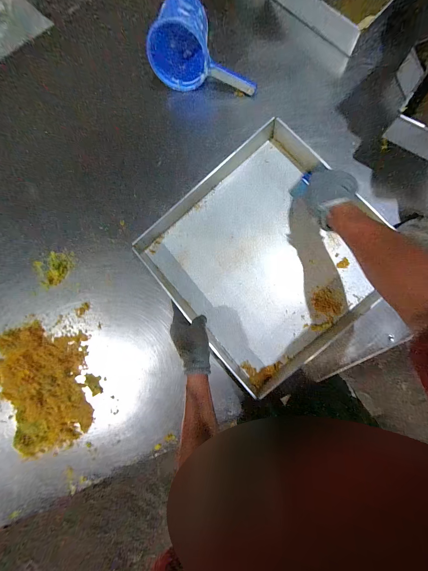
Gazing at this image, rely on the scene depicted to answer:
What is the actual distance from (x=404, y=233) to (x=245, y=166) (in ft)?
1.331

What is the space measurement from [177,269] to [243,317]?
20.8 cm

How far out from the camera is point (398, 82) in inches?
22.47

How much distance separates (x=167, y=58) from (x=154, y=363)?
2.475 feet

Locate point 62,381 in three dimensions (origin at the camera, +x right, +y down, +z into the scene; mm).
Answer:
(-405, 257, 622)

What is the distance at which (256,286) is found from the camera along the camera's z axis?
571 millimetres

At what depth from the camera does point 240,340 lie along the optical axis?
22.40 inches

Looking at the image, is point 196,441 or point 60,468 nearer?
point 196,441

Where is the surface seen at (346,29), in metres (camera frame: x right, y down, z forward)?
(0.333, -0.640, 0.582)

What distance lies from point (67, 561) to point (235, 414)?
0.608m

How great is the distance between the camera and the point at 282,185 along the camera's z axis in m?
0.584

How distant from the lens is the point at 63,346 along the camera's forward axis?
0.638 metres

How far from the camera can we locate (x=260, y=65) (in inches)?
27.33

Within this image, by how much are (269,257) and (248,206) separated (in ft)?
0.469

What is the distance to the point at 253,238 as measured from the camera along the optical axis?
0.582 m

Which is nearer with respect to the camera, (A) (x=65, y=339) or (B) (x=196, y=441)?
(B) (x=196, y=441)

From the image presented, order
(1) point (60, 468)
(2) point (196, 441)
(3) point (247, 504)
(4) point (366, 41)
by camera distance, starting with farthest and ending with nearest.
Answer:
(1) point (60, 468) → (4) point (366, 41) → (3) point (247, 504) → (2) point (196, 441)

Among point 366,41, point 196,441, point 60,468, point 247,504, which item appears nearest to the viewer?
point 196,441

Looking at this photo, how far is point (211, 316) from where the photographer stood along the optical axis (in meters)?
0.578

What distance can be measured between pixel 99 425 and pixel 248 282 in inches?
21.31

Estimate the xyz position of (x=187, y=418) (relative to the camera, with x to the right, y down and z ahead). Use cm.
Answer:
(-4.9, 25.0, 43.6)

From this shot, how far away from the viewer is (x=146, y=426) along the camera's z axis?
23.96 inches
